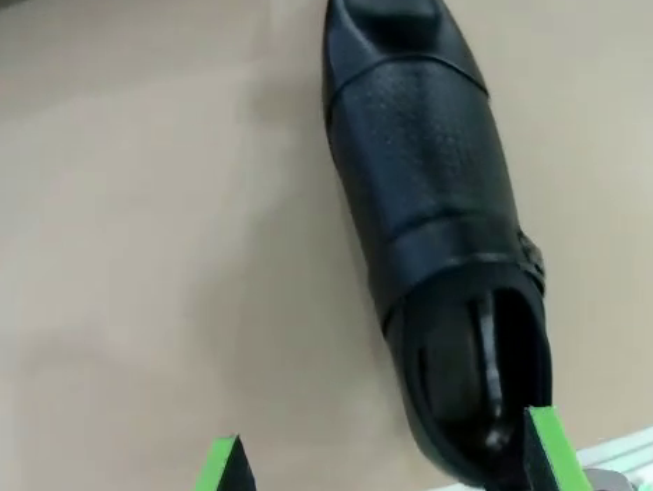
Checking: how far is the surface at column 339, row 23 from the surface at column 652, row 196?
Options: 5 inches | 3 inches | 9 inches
9 inches

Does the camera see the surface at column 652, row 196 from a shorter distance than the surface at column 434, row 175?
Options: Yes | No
No

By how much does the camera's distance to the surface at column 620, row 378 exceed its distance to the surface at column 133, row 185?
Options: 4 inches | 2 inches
2 inches

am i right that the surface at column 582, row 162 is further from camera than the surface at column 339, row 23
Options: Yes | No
Yes

